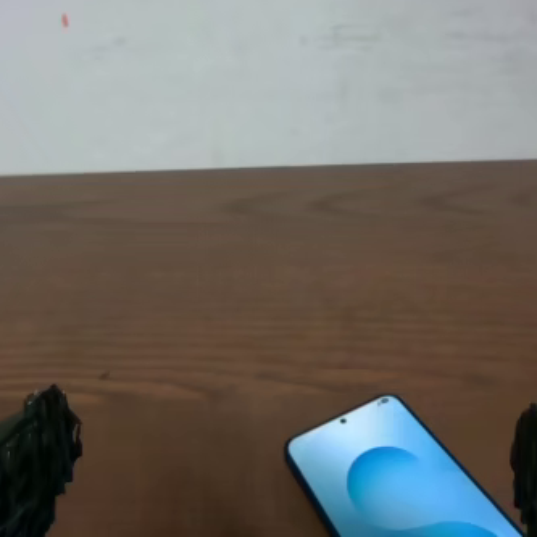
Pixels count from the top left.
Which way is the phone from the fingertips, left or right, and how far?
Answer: Right 5 cm
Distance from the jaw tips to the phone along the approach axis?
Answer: Roughly 11 cm
